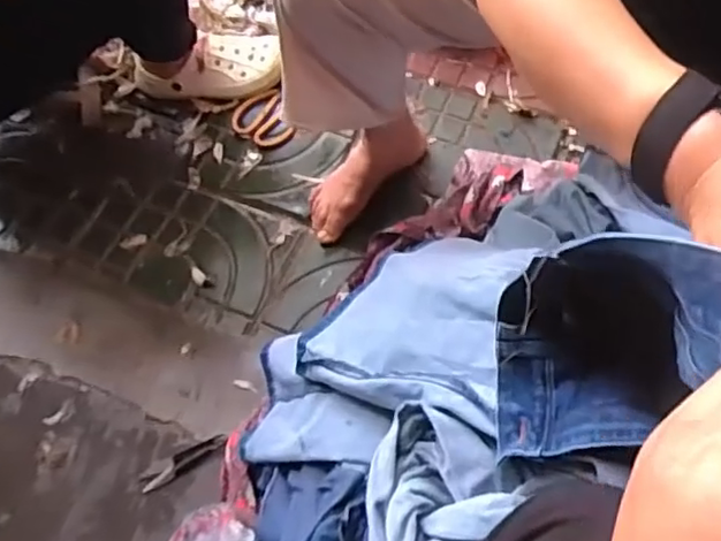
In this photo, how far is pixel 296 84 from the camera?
0.787 m

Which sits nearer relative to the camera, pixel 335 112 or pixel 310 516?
pixel 310 516

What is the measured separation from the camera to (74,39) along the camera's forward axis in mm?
1079

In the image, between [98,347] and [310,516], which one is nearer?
[310,516]

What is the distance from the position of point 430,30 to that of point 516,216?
247 millimetres

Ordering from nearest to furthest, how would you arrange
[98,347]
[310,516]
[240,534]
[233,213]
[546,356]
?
[546,356] < [310,516] < [240,534] < [98,347] < [233,213]

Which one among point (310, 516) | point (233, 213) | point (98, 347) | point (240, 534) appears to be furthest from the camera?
point (233, 213)

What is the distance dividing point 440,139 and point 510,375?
57.4 centimetres

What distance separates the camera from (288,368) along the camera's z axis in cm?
81.9

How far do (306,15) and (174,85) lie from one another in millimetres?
515

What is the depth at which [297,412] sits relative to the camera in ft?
2.543

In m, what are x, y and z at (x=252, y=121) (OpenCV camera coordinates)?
(-0.166, -0.245, 1.112)

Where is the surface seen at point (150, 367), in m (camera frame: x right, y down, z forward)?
(-0.255, 0.113, 0.959)

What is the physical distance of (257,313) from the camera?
1.001 m

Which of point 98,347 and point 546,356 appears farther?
point 98,347

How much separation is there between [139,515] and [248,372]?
0.614ft

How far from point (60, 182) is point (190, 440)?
478 mm

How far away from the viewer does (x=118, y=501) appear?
2.933 feet

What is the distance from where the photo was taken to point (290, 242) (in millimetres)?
1038

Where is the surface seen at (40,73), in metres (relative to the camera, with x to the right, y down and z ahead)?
(-0.479, -0.313, 1.111)

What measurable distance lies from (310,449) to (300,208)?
0.419 m

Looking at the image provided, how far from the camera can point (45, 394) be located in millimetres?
961

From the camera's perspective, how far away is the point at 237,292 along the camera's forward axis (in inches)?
40.08
